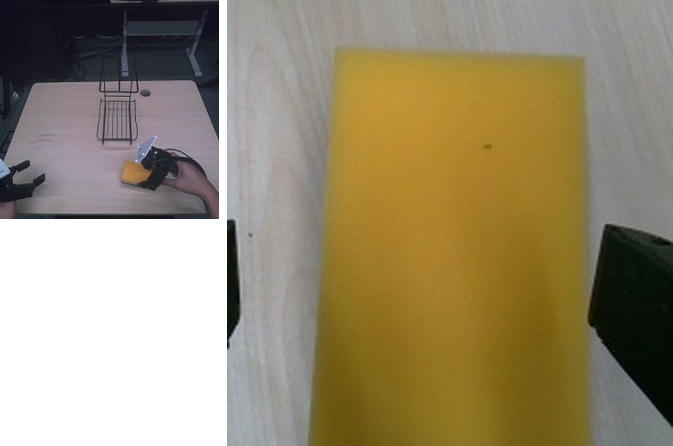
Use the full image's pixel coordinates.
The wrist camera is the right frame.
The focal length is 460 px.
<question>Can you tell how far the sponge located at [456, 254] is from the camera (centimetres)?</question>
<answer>I'd estimate 12.1cm.</answer>
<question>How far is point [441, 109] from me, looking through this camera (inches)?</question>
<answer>About 4.9in from the camera.</answer>
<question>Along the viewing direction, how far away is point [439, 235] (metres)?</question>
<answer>Roughly 0.121m.</answer>
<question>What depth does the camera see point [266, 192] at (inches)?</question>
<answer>It's about 5.9in away.</answer>
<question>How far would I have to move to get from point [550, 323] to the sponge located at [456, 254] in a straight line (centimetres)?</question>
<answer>About 2.9cm apart.</answer>
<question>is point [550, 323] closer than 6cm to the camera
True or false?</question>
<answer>False.</answer>
